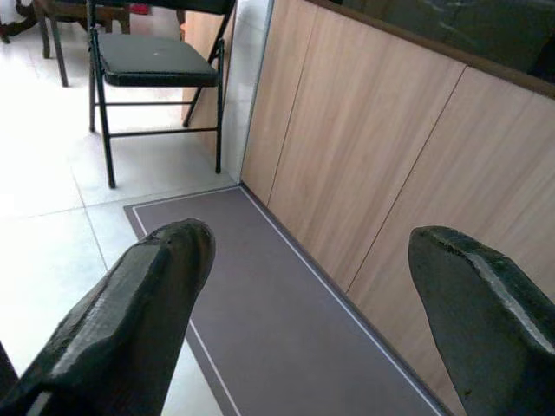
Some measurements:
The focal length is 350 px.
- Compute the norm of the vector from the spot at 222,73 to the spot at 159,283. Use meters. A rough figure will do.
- 1.36 meters
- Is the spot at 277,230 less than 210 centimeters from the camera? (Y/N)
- Y
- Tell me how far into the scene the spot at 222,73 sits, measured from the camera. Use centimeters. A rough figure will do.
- 132 centimeters
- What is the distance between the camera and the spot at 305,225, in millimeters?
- 1190 millimeters
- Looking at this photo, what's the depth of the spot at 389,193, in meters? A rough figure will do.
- 0.90 meters
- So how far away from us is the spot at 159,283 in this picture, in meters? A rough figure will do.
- 0.07 meters
